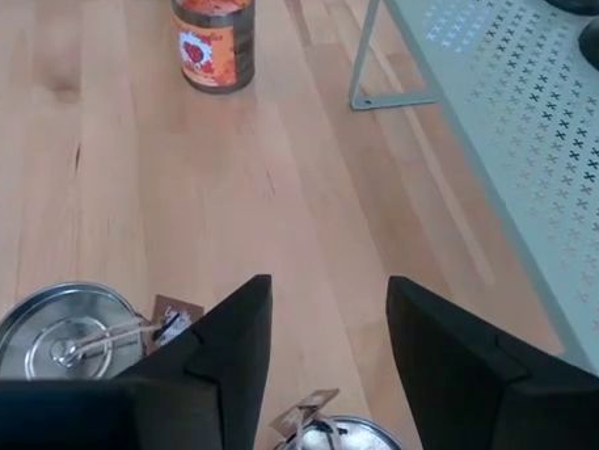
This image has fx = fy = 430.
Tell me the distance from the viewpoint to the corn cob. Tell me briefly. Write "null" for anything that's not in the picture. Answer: null
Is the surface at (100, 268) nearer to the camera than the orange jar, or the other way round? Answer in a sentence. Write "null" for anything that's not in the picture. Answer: Comparing how far the orange jar and the surface at (100, 268) are from the camera, the nearer is the surface at (100, 268).
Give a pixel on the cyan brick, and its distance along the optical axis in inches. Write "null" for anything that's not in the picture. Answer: null
